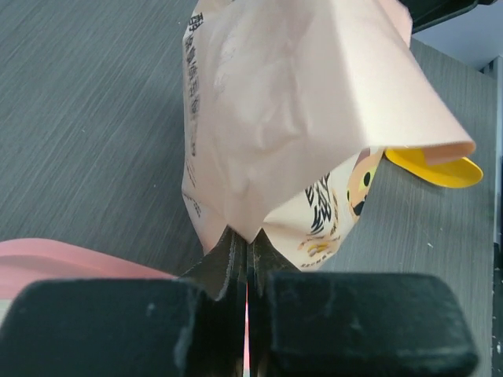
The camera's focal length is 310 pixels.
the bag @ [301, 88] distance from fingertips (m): 0.077
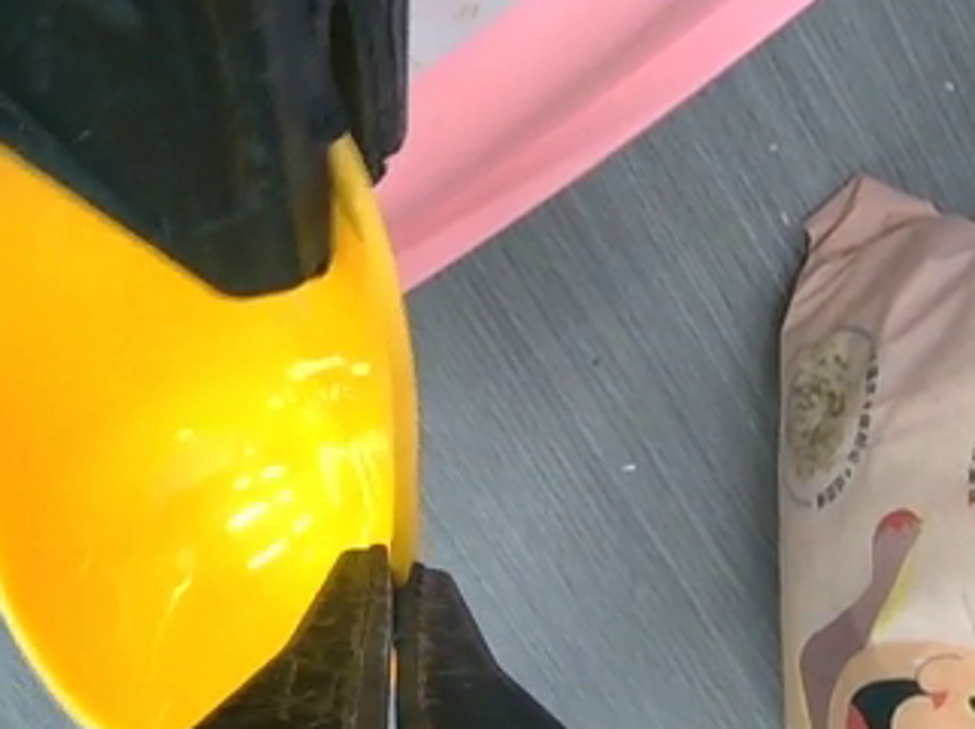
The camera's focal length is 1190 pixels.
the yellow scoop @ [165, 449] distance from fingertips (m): 0.043
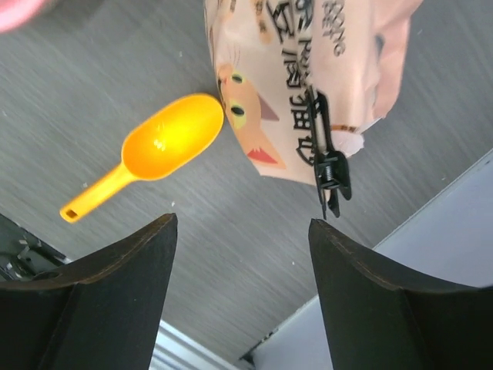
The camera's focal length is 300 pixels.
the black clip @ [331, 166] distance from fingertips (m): 0.086
